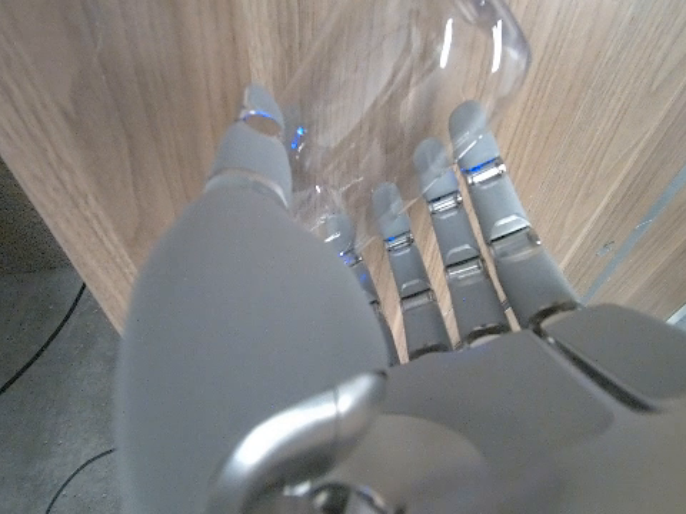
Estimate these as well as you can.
<question>What's the camera's distance to point <639, 271>? Round it.</question>
<answer>37 cm</answer>
<question>Find the distance between point <675, 64> and the camera. Round it.</question>
<answer>21 cm</answer>
<question>Tell me the distance from the viewpoint to point <132, 150>. Round it.</question>
<answer>15 cm</answer>
<question>Which is nearer in depth, point <0, 214> or point <257, 34>?</question>
<answer>point <257, 34></answer>
<question>Kindly provide the distance between point <132, 150> and point <0, 214>. Round it.</question>
<answer>118 cm</answer>
<question>distance from camera to point <109, 283>? Round it.</question>
<answer>19 cm</answer>
